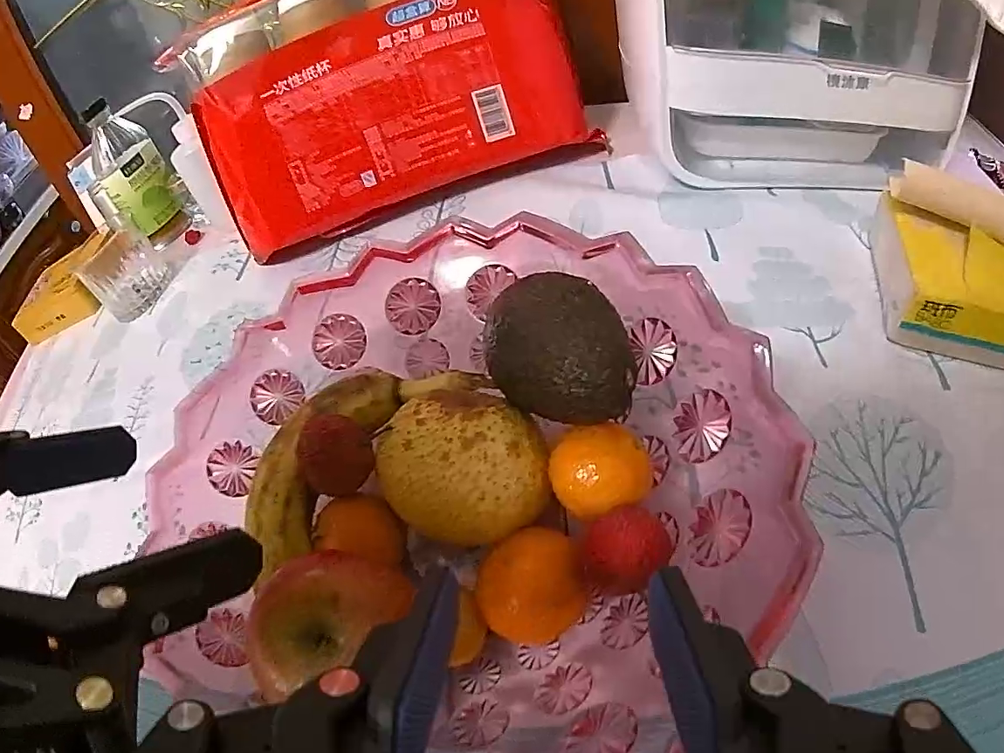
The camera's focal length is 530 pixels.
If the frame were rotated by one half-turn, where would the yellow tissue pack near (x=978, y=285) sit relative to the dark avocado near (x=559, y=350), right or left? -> left
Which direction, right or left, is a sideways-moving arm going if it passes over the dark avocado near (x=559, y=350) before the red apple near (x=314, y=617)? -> left
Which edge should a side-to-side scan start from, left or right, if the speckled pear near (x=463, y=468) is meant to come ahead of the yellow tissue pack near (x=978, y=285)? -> left
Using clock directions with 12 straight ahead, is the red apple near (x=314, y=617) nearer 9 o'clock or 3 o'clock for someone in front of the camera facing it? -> 3 o'clock
